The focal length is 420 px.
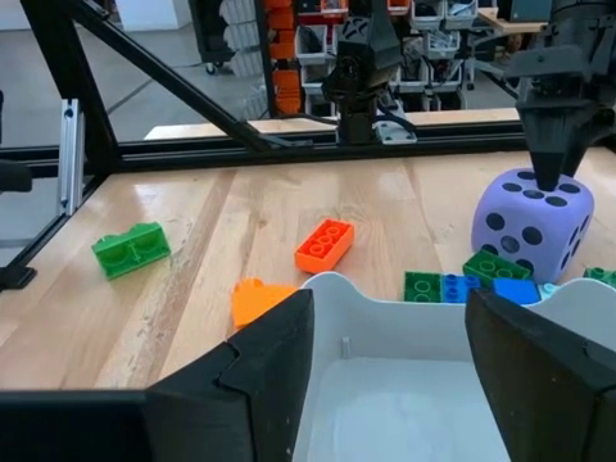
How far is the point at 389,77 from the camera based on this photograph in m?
0.544

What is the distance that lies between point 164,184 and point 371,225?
0.970 feet

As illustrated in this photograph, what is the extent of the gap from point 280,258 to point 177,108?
10.332 feet

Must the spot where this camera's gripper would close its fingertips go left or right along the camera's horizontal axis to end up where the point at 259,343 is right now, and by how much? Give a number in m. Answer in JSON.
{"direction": "left", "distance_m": 0.030}

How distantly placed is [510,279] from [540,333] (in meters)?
0.272

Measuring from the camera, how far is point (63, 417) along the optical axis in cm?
3.6

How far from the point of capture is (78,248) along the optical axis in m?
0.467

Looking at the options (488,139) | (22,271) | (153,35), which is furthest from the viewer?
(153,35)

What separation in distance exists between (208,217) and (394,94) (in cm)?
186.6

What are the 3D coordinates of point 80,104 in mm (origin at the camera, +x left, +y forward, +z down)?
(289, 559, -162)

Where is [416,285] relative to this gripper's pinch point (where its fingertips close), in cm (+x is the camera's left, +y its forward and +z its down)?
(-6.9, 22.8, 2.6)

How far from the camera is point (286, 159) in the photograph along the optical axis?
597mm

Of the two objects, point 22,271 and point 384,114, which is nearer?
point 22,271

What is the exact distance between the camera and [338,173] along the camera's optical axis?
0.563m

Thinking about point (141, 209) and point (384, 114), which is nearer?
point (141, 209)

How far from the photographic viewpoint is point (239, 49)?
2506mm

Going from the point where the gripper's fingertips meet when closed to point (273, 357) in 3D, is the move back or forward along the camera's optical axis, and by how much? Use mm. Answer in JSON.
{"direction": "back", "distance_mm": 38}

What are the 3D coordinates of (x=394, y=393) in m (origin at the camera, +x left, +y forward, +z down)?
(-0.059, 0.277, 0.111)

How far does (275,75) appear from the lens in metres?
2.523

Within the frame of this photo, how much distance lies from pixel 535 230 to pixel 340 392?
0.680ft

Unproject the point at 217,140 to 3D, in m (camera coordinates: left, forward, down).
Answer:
(0.131, 0.628, -0.134)

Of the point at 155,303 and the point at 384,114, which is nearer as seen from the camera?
the point at 155,303

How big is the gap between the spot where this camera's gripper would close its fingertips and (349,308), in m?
0.175

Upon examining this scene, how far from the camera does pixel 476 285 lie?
325 millimetres

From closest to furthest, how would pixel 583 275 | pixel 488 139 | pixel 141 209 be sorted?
pixel 583 275 < pixel 141 209 < pixel 488 139

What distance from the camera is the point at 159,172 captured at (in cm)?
61.1
